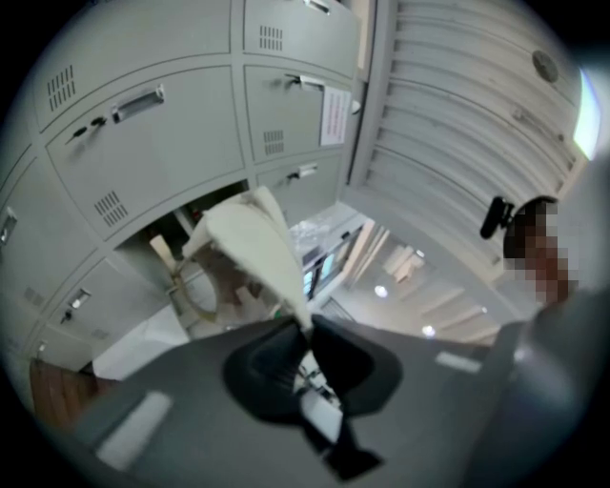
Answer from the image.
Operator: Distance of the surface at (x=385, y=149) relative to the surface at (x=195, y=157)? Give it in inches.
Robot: 67.7 in
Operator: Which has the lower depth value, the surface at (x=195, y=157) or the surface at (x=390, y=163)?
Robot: The surface at (x=195, y=157) is in front.
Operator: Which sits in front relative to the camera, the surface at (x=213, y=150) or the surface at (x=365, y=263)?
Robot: The surface at (x=213, y=150), I think.
